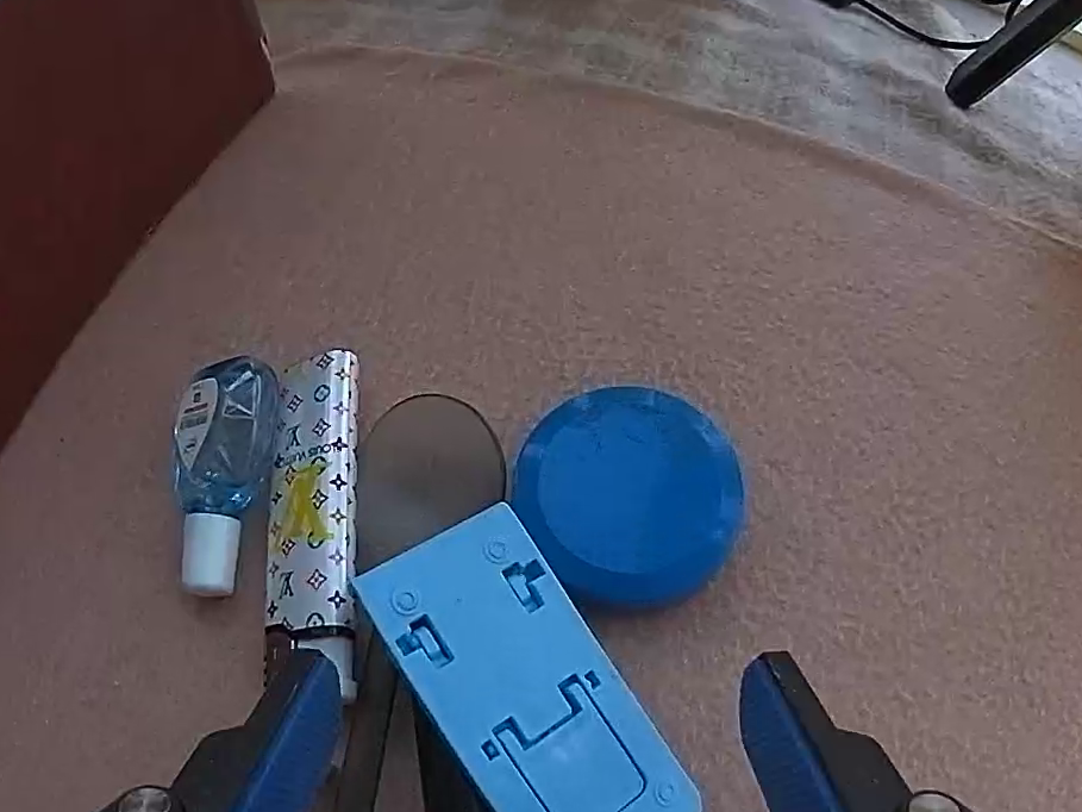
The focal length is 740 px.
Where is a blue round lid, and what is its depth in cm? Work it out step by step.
Position in the image: (630, 497)
Edge pixels: (570, 398), (699, 590)
Span in pixels = sqrt((699 - 570)**2 + (590 - 398)**2) = 231 px
Real span ~ 5.0 cm
Depth = focal length * real span / span in pixels = 740 * 5.0 / 231 = 16.0 cm
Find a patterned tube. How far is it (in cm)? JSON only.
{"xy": [314, 503], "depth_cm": 15.3}
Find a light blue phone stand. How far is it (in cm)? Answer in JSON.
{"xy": [535, 705], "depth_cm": 13.3}
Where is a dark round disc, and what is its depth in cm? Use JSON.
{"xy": [433, 455], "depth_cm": 16.4}
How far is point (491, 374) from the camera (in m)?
0.18
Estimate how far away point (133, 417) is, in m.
0.18
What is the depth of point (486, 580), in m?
0.14
